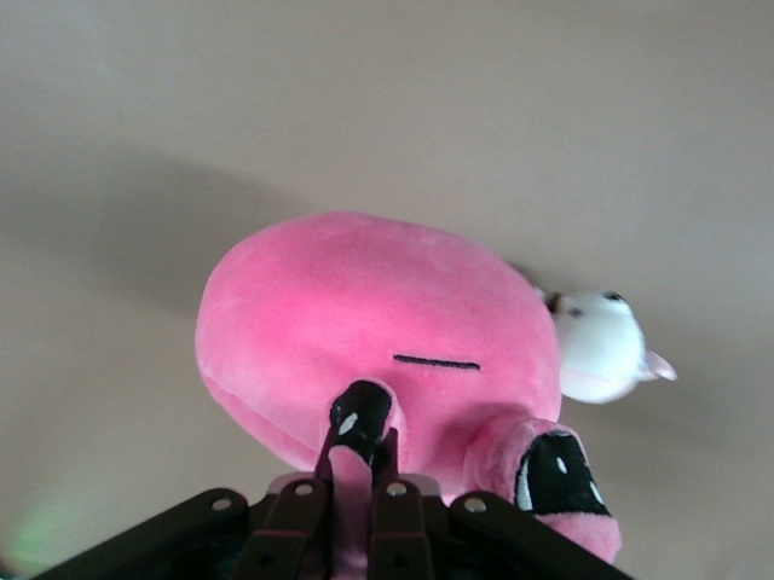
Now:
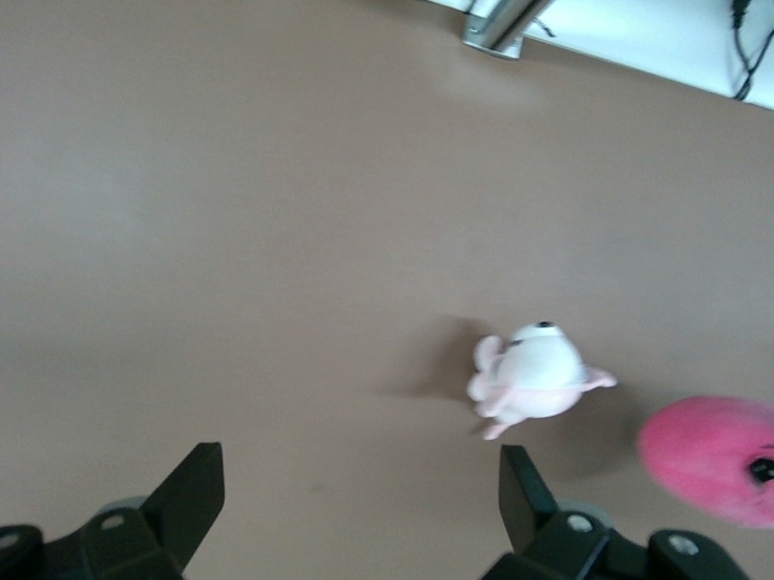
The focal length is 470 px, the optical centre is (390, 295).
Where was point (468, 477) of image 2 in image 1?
hidden
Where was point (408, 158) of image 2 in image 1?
[485, 47]
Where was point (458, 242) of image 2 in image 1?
[524, 170]
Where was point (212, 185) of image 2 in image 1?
[223, 40]
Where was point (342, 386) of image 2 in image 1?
hidden
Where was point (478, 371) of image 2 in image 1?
hidden
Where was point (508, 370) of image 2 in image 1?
[560, 344]
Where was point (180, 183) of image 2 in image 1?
[181, 29]
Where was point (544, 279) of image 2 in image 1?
[612, 231]
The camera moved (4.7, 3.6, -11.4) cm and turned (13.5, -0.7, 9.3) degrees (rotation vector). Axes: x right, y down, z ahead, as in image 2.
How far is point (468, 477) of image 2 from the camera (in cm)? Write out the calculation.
In image 1: hidden, so can't triangulate
Depth by eye ≈ 68.9 cm
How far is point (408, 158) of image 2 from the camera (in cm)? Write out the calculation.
In image 1: (485, 47)
Lens distortion: small
With the camera's turn undone = (485, 47) rotated by (-13.5, 0.7, -9.3) degrees = (453, 163)
Parallax in x = 453 − 408 = 45 px
Pixels from centre = 453 − 390 = 63 px
Depth = (focal length × move right − pixels from centre × move ahead) / parallax = (470 × 4.7 − 63 × (-11.4)) / 45 = (2209 − (-718.2)) / 45 = 2927.2 / 45 = 65.0 cm
